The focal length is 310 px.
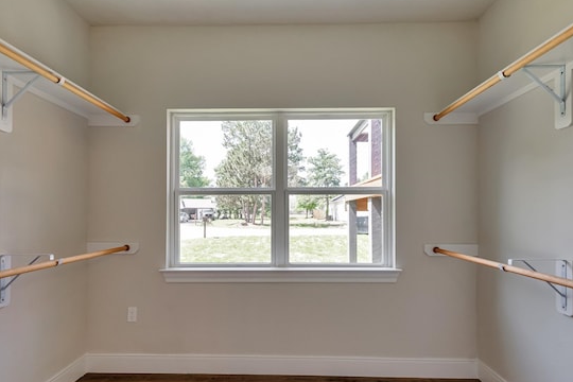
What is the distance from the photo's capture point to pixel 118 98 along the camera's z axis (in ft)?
7.22

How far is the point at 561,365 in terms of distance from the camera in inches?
61.0

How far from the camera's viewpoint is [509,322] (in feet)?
6.21

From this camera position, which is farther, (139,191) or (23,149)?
(139,191)

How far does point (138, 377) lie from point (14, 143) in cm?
166

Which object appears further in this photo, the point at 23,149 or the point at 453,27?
the point at 453,27

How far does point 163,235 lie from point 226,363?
3.32 feet

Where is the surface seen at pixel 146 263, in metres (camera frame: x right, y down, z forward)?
(-1.01, 0.52, 2.14)

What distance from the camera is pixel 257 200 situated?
2.33 m

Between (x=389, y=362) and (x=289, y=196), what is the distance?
4.46 feet

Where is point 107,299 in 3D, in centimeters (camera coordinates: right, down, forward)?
(-129, 78, 211)

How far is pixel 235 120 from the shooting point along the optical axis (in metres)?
2.35

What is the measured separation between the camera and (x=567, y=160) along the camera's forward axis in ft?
5.08

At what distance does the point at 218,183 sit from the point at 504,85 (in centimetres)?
187

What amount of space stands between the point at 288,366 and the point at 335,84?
6.66ft

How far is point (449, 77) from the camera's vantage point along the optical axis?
7.44 feet

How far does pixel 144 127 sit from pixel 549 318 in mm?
2683

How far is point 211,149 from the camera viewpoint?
2.34 m

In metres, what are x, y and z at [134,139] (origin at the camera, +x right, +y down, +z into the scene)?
(-1.11, -0.37, 2.19)

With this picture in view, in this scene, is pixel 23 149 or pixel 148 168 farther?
pixel 148 168

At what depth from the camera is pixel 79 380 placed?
198cm
